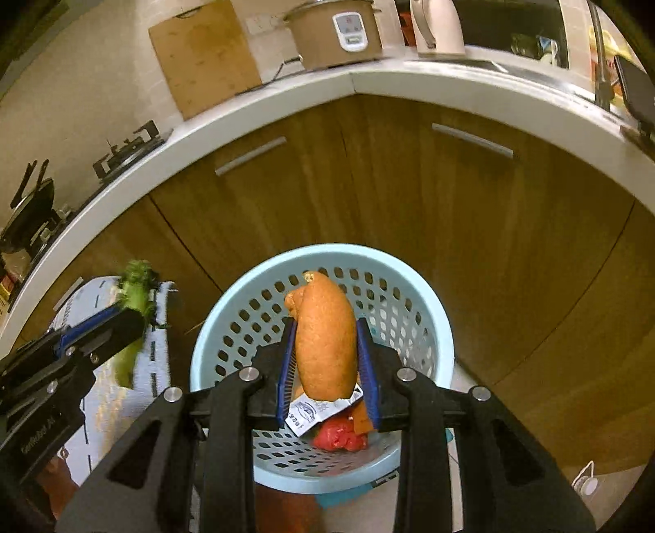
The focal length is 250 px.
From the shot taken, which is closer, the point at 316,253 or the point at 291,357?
the point at 291,357

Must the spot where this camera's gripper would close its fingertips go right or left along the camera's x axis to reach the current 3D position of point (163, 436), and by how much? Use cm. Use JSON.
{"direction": "left", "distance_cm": 4.5}

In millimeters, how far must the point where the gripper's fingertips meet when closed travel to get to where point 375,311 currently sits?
224

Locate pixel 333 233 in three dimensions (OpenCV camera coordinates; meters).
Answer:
(0.018, -0.082, 0.637)

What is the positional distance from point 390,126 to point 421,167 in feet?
0.332

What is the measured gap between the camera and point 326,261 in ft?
1.032

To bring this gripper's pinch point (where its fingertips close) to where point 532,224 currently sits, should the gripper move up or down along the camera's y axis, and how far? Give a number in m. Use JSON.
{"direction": "up", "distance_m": 0.095}

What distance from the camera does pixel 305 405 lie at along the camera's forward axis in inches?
13.22

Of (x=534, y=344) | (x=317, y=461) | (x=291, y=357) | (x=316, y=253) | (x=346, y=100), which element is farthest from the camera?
(x=346, y=100)

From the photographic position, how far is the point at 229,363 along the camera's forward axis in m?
0.285

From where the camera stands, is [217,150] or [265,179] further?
[265,179]

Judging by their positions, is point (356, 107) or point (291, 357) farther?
point (356, 107)

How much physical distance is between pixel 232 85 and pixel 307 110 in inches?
22.04

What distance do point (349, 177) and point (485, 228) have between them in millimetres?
327

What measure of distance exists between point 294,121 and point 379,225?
0.383 m

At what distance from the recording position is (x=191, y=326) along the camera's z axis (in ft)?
1.832

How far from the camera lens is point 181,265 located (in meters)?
0.465

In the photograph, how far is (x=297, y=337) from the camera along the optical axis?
10.2 cm

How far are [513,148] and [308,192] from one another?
1.348ft

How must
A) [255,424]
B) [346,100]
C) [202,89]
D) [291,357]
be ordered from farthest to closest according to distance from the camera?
[202,89], [346,100], [291,357], [255,424]

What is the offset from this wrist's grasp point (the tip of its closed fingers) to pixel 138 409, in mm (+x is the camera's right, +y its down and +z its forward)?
(-169, 91, 22)

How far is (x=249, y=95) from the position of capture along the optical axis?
1.651 feet

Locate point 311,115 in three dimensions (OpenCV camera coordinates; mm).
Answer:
(-28, -290, 424)

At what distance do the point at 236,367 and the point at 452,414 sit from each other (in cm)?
30.3

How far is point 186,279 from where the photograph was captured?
488 millimetres

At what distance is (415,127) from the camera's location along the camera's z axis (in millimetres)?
372

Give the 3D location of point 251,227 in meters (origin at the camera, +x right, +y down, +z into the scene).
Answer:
(-0.157, -0.081, 0.509)
